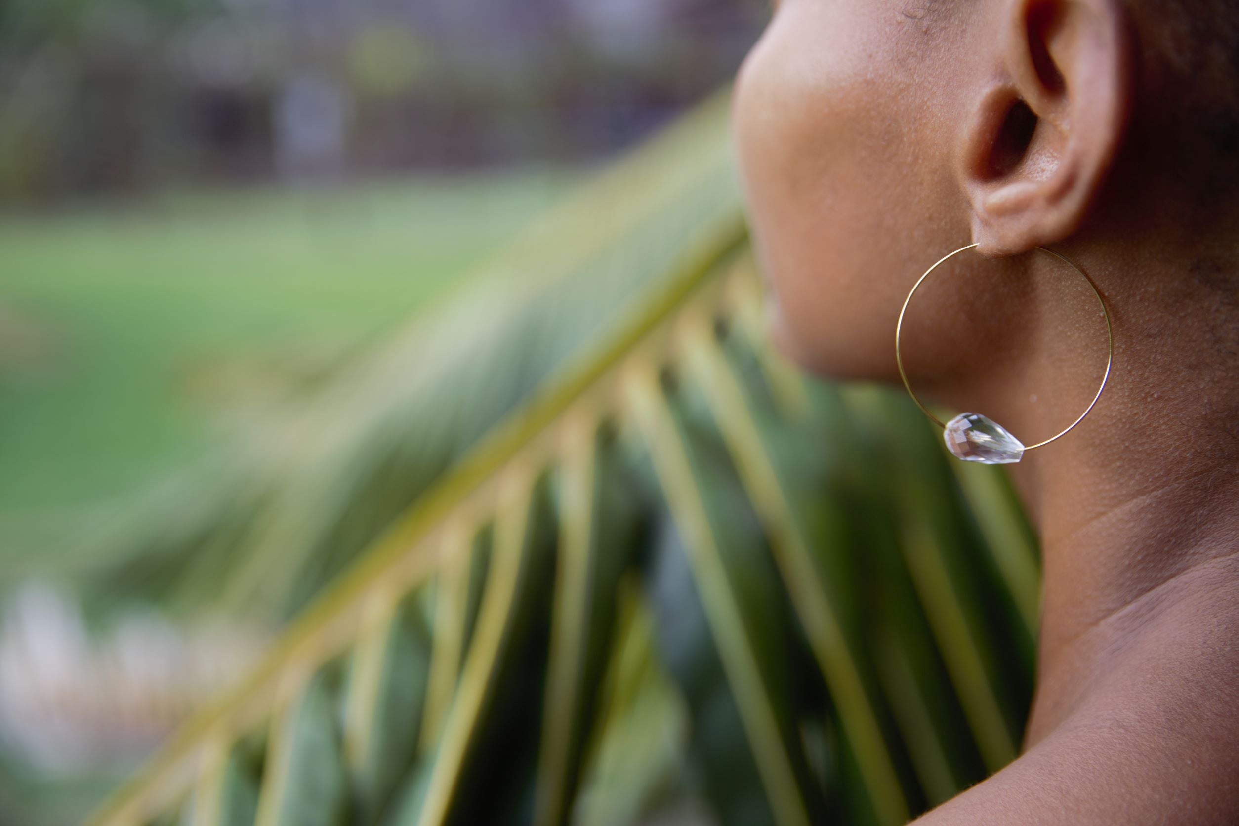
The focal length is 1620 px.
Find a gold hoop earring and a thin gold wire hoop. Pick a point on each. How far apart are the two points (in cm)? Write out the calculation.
Gold hoop earring: at (976, 425), depth ≈ 35.2 cm
Thin gold wire hoop: at (1061, 259), depth ≈ 33.2 cm
Difference in the image plane ≈ 3.6 cm
Depth difference = 35.2 - 33.2 = 2.0 cm
Distance = √(difference in the image plane² + depth difference²) = √(3.6² + 2.0²) = 4.1 cm
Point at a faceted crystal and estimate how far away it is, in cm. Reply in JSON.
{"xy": [981, 440], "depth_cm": 35.1}
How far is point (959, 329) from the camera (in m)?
0.352
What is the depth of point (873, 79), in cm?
34.4
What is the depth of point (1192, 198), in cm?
32.1
